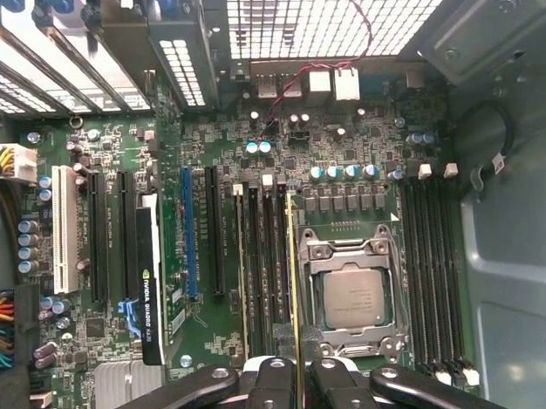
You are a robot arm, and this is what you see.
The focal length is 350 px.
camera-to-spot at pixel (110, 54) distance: 7 inches
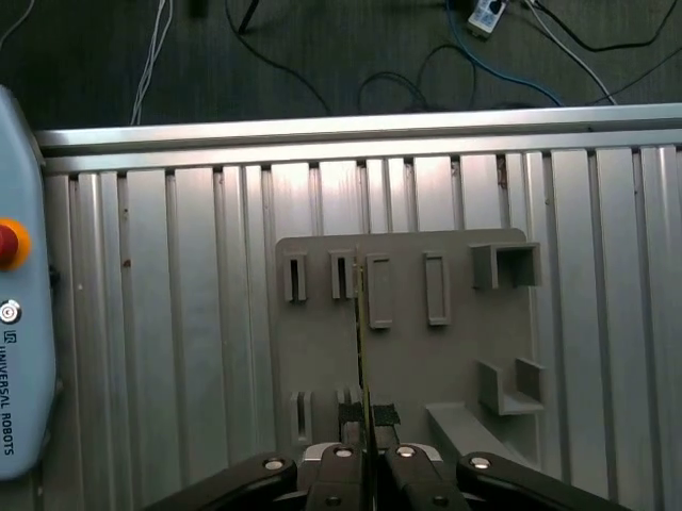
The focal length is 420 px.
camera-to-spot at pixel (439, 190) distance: 14 inches
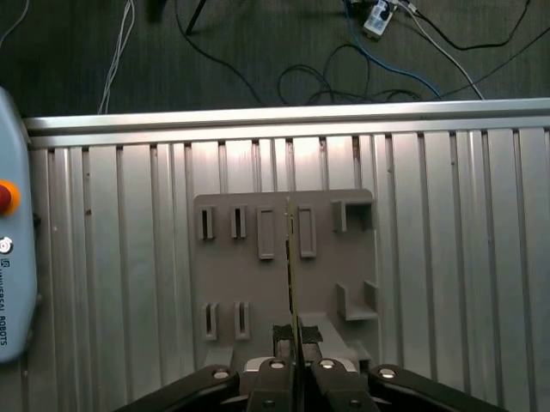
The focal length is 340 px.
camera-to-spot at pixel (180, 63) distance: 49 inches
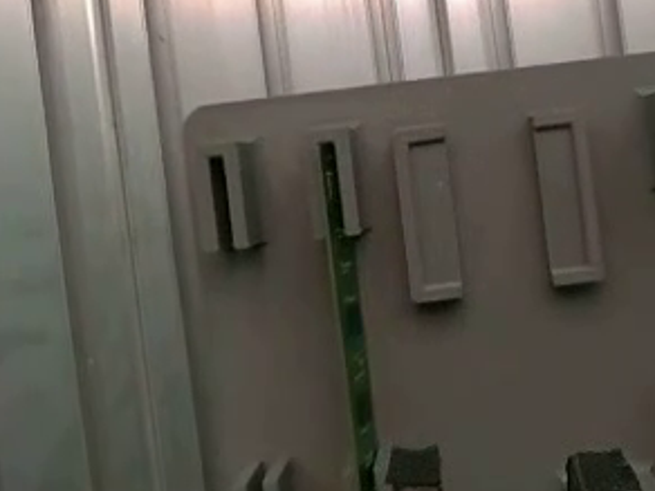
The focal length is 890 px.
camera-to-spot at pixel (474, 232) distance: 12 inches
